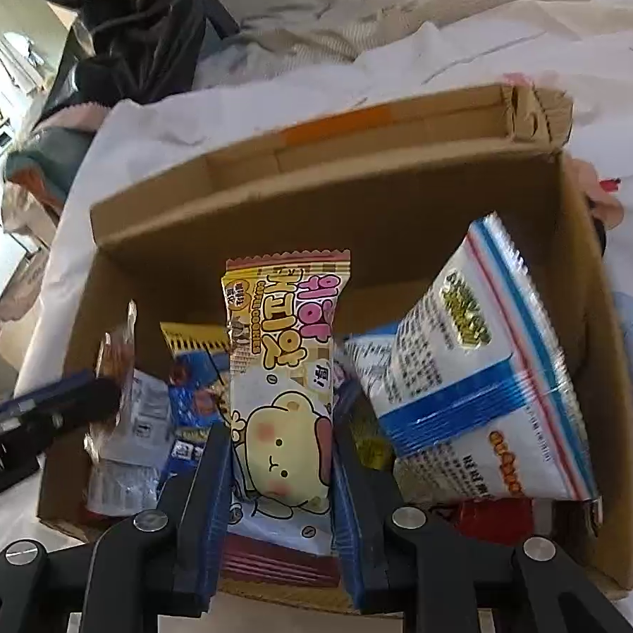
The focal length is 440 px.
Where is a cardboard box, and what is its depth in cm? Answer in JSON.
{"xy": [392, 185], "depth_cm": 19.4}
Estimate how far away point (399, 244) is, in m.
0.238
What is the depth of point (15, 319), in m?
2.020
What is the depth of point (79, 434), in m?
0.237
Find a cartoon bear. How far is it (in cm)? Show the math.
Position in the image: (283, 443)
Opposite edges: (277, 396), (293, 515)
Span in pixels = sqrt((293 - 277)^2 + (515 - 396)^2) = 120 px
Real span: about 3.1 cm
Depth = focal length * real span / span in pixels = 440 * 3.1 / 120 = 11.4 cm
